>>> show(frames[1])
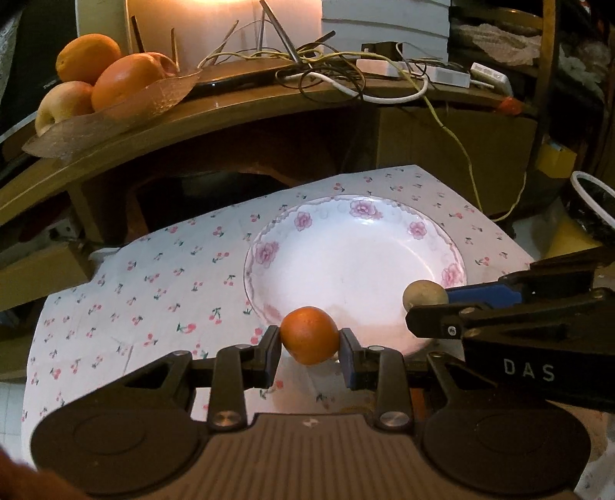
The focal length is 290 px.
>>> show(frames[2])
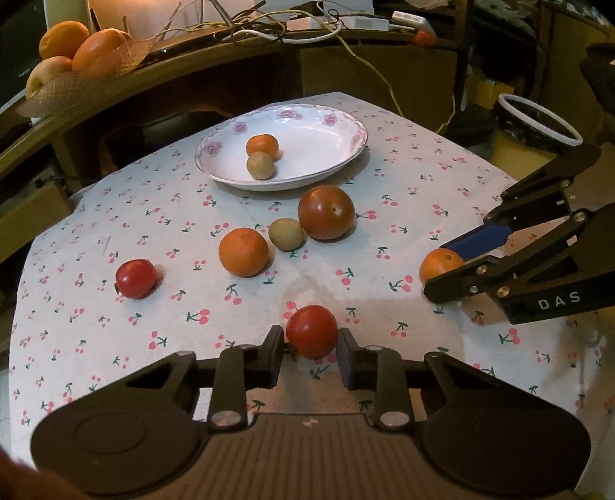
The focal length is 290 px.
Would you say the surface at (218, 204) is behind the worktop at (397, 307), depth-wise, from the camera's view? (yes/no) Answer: Yes
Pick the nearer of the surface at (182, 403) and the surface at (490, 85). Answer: surface at (182, 403)
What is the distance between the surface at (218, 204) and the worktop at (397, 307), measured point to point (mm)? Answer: 189
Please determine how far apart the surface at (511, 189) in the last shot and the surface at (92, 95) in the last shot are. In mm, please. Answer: 462
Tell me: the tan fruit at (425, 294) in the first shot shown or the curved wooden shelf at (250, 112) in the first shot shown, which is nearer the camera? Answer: tan fruit
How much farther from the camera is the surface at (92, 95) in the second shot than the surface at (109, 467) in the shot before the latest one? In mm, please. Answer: 204
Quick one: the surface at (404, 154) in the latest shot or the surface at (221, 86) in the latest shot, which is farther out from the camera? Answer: surface at (221, 86) in the latest shot
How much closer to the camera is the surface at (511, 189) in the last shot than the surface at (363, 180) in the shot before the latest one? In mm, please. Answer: 210
